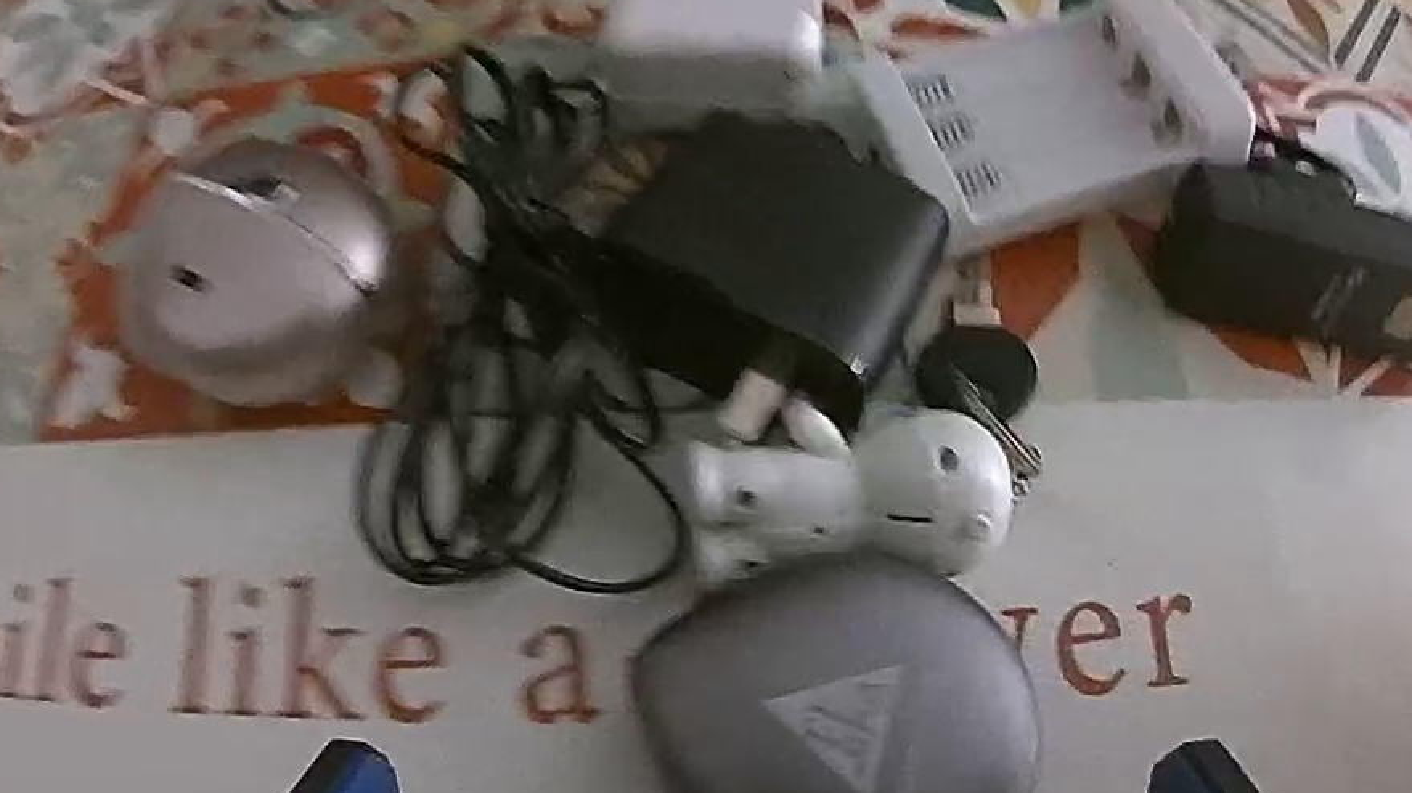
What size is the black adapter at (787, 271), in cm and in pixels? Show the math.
Physical size ≈ 5.1 cm
Endpoints: (633, 196), (906, 330)
Apparent size = √((906 − 633)² + (330 − 196)²) = 304 px
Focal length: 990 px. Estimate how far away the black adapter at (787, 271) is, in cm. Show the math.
Distance from the camera = focal length × physical size / apparent size = 990 × 5.1 / 304 = 16.6 cm
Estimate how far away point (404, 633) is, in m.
0.161
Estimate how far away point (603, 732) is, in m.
0.156
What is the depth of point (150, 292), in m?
0.157
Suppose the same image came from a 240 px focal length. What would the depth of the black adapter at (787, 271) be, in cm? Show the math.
Distance from the camera = focal length × physical size / apparent size = 240 × 5.1 / 304 = 4.0 cm
